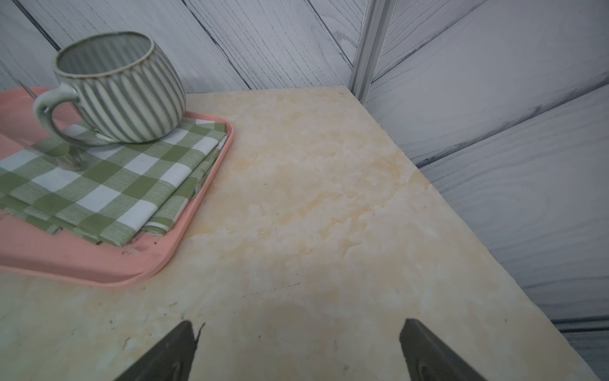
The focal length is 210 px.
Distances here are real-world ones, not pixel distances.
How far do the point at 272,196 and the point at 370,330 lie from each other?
0.14 metres

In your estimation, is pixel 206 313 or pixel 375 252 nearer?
pixel 206 313

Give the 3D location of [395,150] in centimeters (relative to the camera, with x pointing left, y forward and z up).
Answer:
(-12.5, 28.1, 5.8)

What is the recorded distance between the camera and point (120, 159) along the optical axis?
224 millimetres

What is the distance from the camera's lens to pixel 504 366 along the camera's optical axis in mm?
148

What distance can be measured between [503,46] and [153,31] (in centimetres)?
49.3

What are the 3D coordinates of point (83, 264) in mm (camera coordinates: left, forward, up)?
(162, 159, -47)

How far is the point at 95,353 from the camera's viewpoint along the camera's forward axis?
0.14 m

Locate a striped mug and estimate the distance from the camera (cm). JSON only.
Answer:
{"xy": [121, 86], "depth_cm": 20.8}

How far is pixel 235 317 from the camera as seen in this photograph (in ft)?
0.50

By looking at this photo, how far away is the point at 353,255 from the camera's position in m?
0.19

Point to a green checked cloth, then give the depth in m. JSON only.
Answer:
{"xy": [108, 184], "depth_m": 0.201}

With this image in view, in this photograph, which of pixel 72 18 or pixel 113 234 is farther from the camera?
pixel 72 18

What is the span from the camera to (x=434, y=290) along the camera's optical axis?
17.7 centimetres

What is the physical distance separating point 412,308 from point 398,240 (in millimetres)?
57

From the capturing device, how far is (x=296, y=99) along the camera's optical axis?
13.69 inches

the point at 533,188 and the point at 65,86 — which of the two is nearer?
the point at 65,86

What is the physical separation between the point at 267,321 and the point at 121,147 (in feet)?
0.77

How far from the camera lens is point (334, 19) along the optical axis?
15.06 inches
